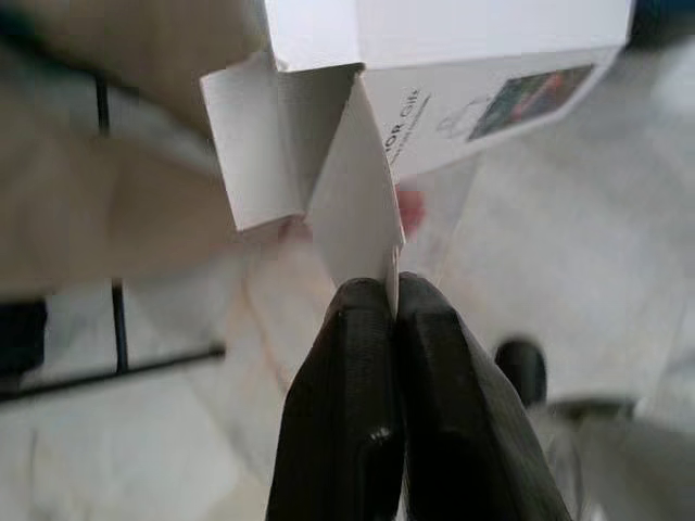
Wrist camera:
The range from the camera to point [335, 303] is 8.2 cm.
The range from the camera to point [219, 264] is 77.5 cm.
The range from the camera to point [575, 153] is 65.0 cm.
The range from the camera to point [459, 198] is 67.8 cm.
